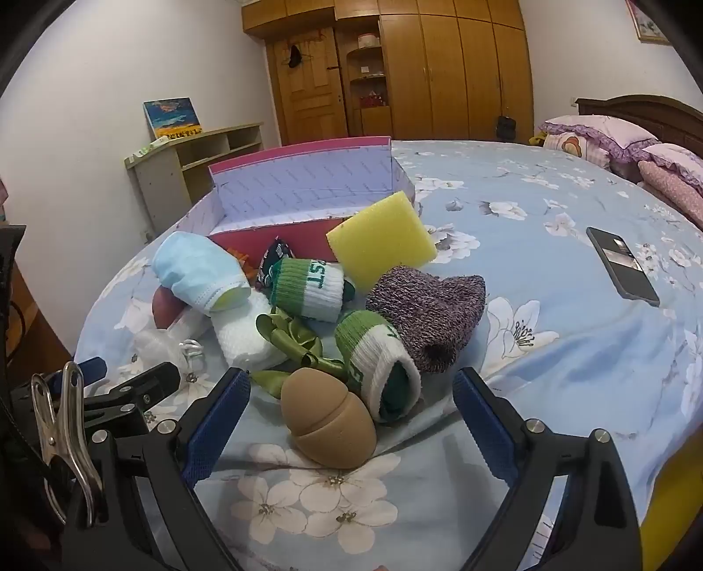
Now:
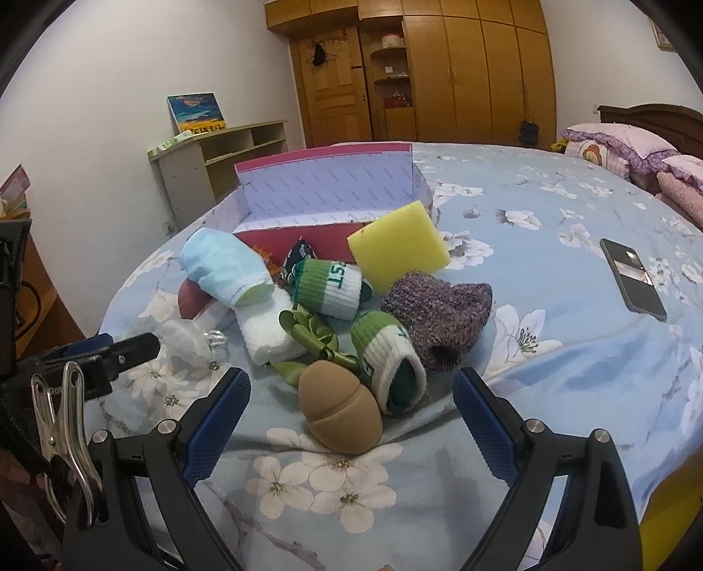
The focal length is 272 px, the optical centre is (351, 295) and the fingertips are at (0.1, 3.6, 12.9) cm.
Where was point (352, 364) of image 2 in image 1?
[338, 370]
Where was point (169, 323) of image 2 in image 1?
[143, 334]
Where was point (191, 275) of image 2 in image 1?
[164, 281]
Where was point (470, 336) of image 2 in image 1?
[465, 332]
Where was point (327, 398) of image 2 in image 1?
[314, 409]
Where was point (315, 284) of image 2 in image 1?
[294, 284]
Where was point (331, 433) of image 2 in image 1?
[321, 447]
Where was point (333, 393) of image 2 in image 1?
[320, 403]
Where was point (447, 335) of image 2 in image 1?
[440, 333]
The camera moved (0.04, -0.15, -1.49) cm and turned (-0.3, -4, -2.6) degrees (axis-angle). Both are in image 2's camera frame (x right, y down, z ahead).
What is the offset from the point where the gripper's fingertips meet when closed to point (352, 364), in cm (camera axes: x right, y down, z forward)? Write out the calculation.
In image 1: (338, 370)
Lens distortion: small
Corrected for the turn = (338, 370) rotated by (0.3, 4, 2.6) degrees = (354, 368)
Parallax in y = 368 - 364 = 4 px, too small to triangulate
Depth ≈ 16.1 cm
Right of the camera = (x - centre x) · depth / focal length = (352 - 351) · 16.1 / 272 = 0.1 cm
Down from the camera = (y - centre y) · depth / focal length = (364 - 295) · 16.1 / 272 = 4.1 cm
Offset = (right, down, depth) - fingertips = (0.1, 4.1, 16.1) - (0.1, 3.6, 12.9) = (0.0, 0.5, 3.2) cm
Between the fingers? no
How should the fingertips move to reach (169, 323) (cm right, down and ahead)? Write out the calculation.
In image 1: (143, 334)
Lens distortion: too large to triangulate
Depth ≈ 19.3 cm
Right of the camera ≈ -15.5 cm
Down from the camera ≈ 2.4 cm
Offset = (right, down, depth) - fingertips = (-15.5, 2.4, 19.3) - (0.1, 3.6, 12.9) = (-15.6, -1.2, 6.4) cm
Between the fingers? no
